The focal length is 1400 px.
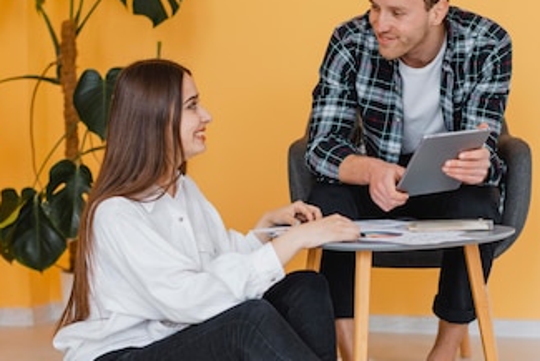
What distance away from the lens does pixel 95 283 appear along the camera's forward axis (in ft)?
9.59

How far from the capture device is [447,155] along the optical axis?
329 centimetres

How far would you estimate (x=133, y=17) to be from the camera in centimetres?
497

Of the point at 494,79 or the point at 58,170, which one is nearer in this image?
the point at 494,79

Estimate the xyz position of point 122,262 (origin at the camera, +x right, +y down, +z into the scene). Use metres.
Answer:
(-0.30, 0.16, 2.84)

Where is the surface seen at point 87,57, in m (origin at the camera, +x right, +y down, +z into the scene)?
(-0.65, -0.44, 5.05)

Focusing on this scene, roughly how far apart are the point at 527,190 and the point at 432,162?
1.61 ft

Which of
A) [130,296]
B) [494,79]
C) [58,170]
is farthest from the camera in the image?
[58,170]

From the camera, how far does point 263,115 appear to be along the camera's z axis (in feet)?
15.9

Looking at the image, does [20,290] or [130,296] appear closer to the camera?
[130,296]

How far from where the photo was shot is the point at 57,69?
4841mm

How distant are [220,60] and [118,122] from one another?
6.52 ft

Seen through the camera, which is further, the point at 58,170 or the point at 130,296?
the point at 58,170

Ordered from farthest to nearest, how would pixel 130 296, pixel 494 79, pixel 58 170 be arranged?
1. pixel 58 170
2. pixel 494 79
3. pixel 130 296

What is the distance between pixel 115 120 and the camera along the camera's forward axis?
2.92 m

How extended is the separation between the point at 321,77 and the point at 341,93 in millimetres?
83

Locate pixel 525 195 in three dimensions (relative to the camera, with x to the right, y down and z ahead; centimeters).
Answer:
(67, 4, 363)

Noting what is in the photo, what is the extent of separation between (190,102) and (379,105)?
821mm

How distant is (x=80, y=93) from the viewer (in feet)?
14.5

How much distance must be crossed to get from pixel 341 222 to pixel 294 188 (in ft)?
2.86

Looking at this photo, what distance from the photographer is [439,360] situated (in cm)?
353

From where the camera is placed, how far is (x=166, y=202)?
2.96 metres

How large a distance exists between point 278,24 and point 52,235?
1071 millimetres
